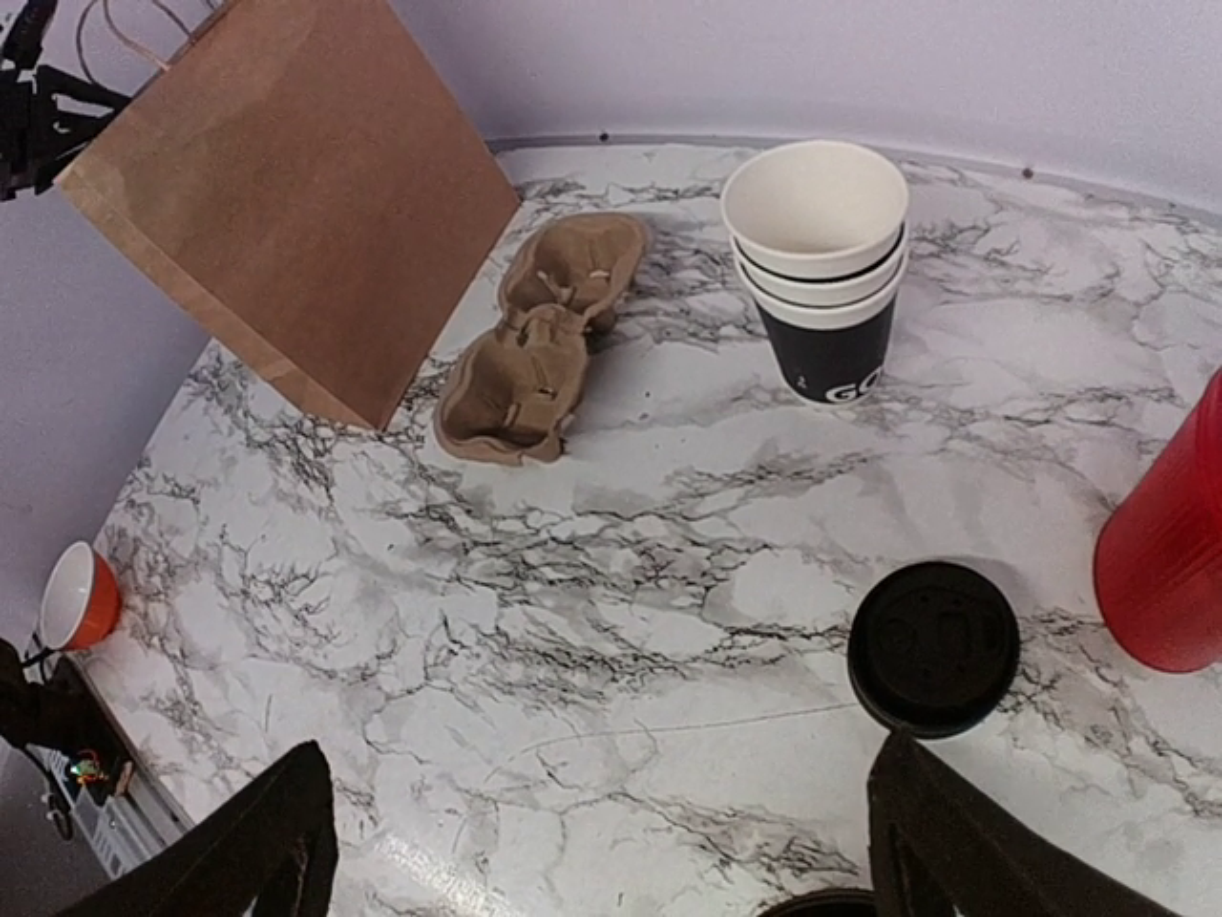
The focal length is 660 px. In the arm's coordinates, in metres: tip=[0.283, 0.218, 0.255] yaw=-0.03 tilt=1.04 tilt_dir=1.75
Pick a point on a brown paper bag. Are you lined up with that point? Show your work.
Brown paper bag: pixel (298, 182)
Spot straight below the gripper: (765, 798)
Gap right in the image ≈ -0.241 m
Gap up in the image ≈ 0.369 m
Image right, in the arm's axes = (cos(yaw), sin(yaw)) = (cos(-0.03), sin(-0.03)) = (1.000, -0.030)
Image up, in the arm's axes = (-sin(yaw), cos(yaw)) = (0.030, 1.000)
Move = gap right * image right + gap up * image up = -0.241 * (1.000, -0.030) + 0.369 * (0.030, 1.000) = (-0.230, 0.376) m
Target = tip + move = (0.283, 0.218) + (-0.230, 0.376) = (0.053, 0.594) m
Distance to move = sqrt((-0.230)^2 + 0.376^2) = 0.441 m
Lined up (within 0.02 m)? 0.441 >= 0.02, so no
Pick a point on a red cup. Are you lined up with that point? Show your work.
Red cup: pixel (1159, 543)
Spot straight below the gripper: (765, 798)
Gap right in the image ≈ 0.193 m
Gap up in the image ≈ 0.068 m
Image right, in the arm's axes = (cos(yaw), sin(yaw)) = (cos(-0.03), sin(-0.03)) = (1.000, -0.030)
Image up, in the arm's axes = (-sin(yaw), cos(yaw)) = (0.030, 1.000)
Move = gap right * image right + gap up * image up = 0.193 * (1.000, -0.030) + 0.068 * (0.030, 1.000) = (0.195, 0.062) m
Target = tip + move = (0.283, 0.218) + (0.195, 0.062) = (0.478, 0.280) m
Distance to move = sqrt(0.195^2 + 0.062^2) = 0.205 m
Lined up (within 0.02 m)? 0.205 >= 0.02, so no
